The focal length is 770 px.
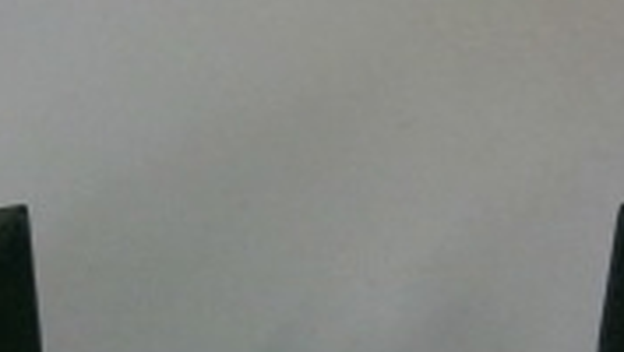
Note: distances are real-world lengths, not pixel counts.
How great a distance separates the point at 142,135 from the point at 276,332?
5.7 cm

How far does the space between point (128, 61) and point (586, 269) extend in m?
0.113

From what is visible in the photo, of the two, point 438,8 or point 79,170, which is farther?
point 438,8

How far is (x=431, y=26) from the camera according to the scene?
0.628ft

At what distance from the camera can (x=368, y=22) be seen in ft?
0.632

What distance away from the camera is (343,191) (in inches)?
6.44

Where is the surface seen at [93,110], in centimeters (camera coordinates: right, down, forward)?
(-5.1, -1.5, 17.7)

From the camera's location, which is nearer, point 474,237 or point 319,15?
point 474,237

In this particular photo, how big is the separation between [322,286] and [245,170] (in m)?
0.032

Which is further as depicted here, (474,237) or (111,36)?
(111,36)

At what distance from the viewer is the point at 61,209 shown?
16.1 cm

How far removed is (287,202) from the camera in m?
0.162

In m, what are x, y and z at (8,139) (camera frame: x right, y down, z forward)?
(-0.070, -0.009, 0.172)

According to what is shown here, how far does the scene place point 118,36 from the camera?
190mm

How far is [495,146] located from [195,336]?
0.077 meters

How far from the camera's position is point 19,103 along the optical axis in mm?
178

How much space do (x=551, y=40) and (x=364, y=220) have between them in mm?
69

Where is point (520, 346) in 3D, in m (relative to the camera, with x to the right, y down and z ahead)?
(0.038, 0.032, 0.144)

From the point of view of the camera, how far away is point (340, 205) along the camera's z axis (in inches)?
6.36

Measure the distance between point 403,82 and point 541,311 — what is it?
6.2cm

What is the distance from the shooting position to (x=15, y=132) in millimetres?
173
